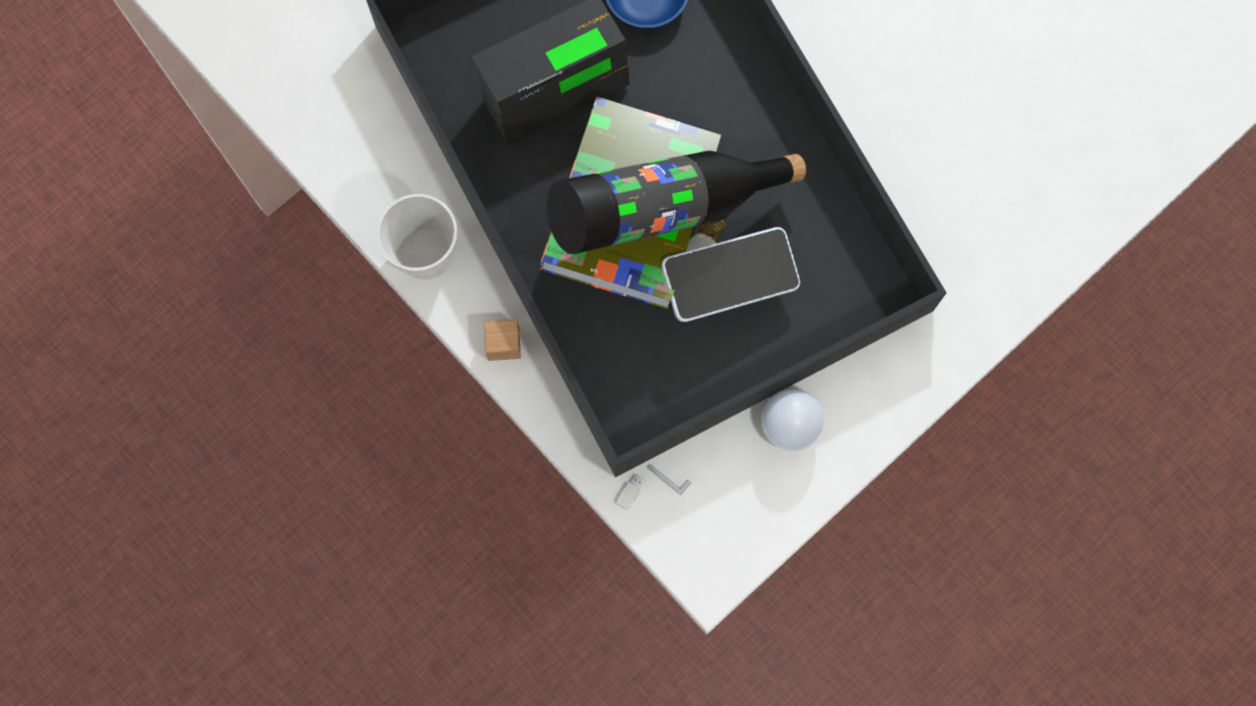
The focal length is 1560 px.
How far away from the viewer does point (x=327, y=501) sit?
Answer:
~9 feet
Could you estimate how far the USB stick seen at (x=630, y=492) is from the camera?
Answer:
~5 feet
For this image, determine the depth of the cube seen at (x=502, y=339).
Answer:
~6 feet
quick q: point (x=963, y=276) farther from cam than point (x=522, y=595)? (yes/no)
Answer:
No
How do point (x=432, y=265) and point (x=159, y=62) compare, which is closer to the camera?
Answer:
Point (x=432, y=265)
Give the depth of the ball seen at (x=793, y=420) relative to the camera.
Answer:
~5 feet
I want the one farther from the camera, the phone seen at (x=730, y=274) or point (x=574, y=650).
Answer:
Point (x=574, y=650)
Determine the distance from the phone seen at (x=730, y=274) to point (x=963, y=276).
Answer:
~1 foot
